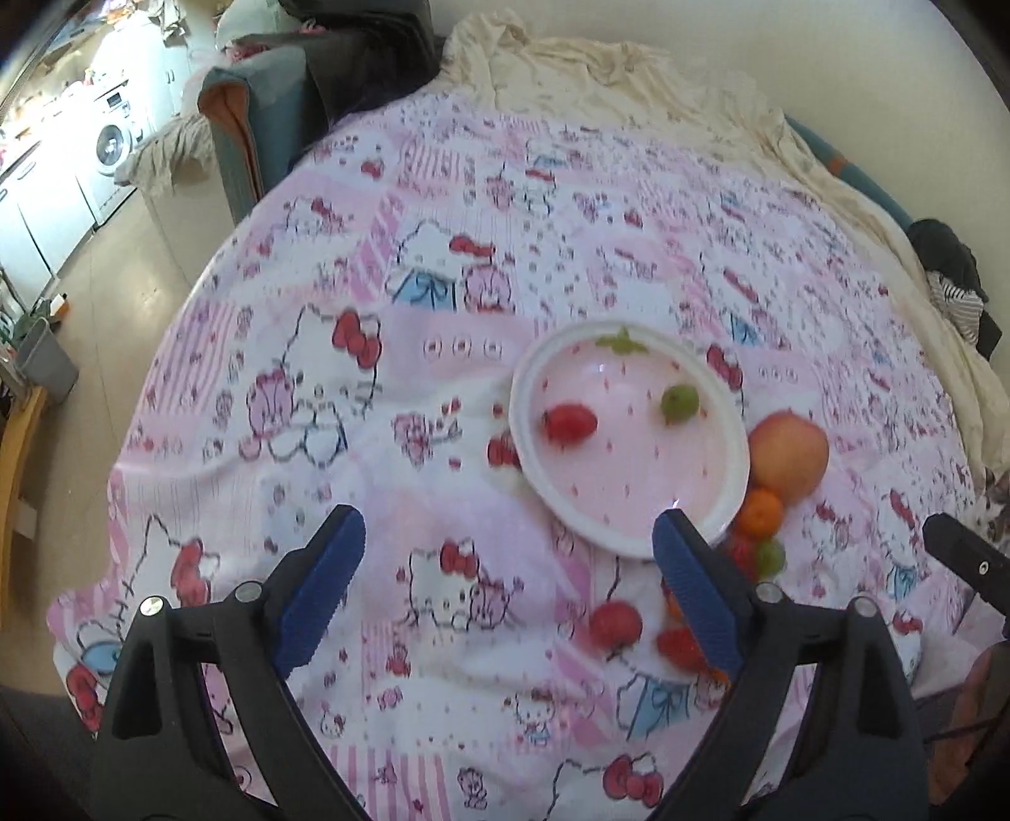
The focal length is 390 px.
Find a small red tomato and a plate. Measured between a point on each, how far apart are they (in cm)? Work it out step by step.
Small red tomato: pixel (569, 423), depth: about 26.3 cm
Plate: pixel (608, 485), depth: about 26.7 cm
Difference in the image plane: about 5.4 cm
Depth difference = 26.7 - 26.3 = 0.4 cm
Straight-line distance = sqrt(difference in the image plane^2 + depth difference^2) = sqrt(5.4^2 + 0.4^2) = 5.4 cm
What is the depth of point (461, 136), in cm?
49.7
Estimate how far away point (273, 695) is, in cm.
3.9
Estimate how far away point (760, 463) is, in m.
0.259
